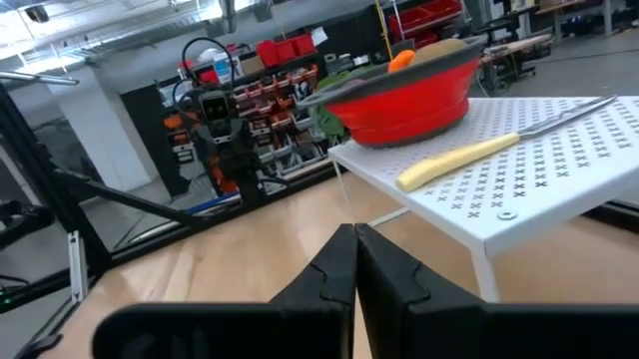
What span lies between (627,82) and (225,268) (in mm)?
4167

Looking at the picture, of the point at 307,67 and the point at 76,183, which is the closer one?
the point at 76,183

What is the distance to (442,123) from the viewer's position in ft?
1.10

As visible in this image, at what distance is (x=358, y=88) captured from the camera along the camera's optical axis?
30.6 cm

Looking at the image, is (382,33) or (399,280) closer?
(399,280)

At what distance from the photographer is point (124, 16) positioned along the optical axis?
415.0 cm

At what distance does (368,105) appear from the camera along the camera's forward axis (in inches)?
12.60

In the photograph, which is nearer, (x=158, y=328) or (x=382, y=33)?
(x=158, y=328)

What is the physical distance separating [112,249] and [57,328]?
0.800 ft

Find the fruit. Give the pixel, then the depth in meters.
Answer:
(404, 57), 0.386 meters

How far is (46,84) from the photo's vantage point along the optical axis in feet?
14.70

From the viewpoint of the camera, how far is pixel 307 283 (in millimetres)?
65

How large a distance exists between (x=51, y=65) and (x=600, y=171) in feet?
19.37

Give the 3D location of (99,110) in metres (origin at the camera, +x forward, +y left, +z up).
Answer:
(4.729, 3.306, 1.042)

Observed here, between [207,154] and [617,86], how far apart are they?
159.78 inches

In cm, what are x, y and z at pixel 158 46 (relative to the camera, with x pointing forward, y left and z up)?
(471.6, 241.8, 198.4)

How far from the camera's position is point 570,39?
17.677 ft

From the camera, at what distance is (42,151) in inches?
24.58
